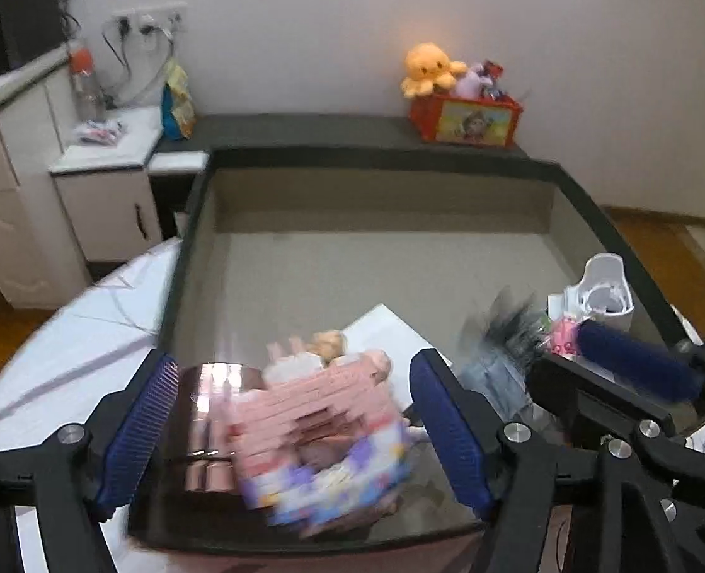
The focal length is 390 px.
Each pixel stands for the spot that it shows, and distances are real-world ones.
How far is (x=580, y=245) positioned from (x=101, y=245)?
115.5 cm

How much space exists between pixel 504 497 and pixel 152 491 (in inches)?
3.94

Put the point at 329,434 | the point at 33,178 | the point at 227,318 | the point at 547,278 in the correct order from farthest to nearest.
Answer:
the point at 33,178
the point at 547,278
the point at 227,318
the point at 329,434

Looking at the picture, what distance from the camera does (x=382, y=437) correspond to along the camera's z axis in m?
0.105

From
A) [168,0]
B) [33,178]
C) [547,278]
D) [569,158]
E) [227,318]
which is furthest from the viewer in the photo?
[569,158]

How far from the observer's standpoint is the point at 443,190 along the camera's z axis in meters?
0.271

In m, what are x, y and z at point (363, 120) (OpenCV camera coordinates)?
(0.045, -0.518, 1.143)

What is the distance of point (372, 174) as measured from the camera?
10.09 inches

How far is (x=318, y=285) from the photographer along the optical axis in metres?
0.226

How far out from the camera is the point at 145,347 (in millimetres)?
182

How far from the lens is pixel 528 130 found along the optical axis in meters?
1.309

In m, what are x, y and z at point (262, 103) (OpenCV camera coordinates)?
(-0.272, -0.576, 1.103)

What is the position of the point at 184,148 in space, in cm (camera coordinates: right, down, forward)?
(-44.1, -36.8, 92.0)

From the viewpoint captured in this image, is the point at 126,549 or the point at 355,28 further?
the point at 355,28

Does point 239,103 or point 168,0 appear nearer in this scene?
point 168,0

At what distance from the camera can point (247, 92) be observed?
3.502 feet

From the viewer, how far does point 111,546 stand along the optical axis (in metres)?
0.111

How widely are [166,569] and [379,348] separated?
0.134m

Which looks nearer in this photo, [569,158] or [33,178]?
[33,178]

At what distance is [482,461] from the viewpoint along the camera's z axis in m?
0.074

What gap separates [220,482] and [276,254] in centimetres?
15.7

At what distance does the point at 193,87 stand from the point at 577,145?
1.516 meters

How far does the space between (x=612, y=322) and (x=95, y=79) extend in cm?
128.4
